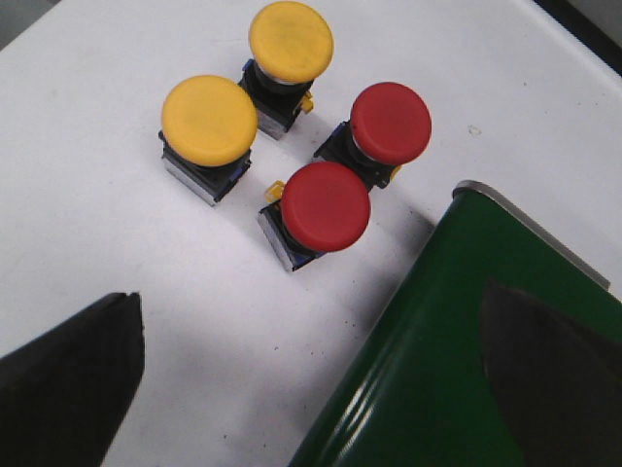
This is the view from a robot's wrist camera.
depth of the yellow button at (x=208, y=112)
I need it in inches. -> 7.6 inches
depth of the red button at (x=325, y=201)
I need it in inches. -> 7.7 inches
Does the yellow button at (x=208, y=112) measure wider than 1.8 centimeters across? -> yes
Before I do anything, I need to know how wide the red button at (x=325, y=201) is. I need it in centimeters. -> 3.8 centimeters
